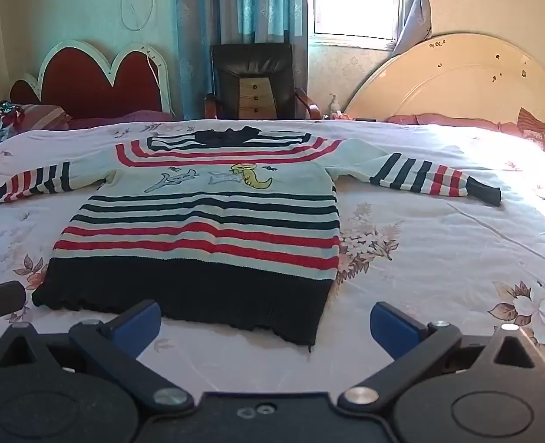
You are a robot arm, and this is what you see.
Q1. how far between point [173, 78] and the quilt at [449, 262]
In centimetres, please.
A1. Approximately 192.0 cm.

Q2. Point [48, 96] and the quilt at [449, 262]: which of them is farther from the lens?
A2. Point [48, 96].

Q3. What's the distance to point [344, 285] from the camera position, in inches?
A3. Approximately 14.6 in.

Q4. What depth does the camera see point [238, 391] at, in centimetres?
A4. Approximately 26.2 cm.

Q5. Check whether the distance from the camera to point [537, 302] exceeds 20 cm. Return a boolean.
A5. True

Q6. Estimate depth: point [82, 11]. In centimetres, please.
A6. Approximately 152.6 cm.

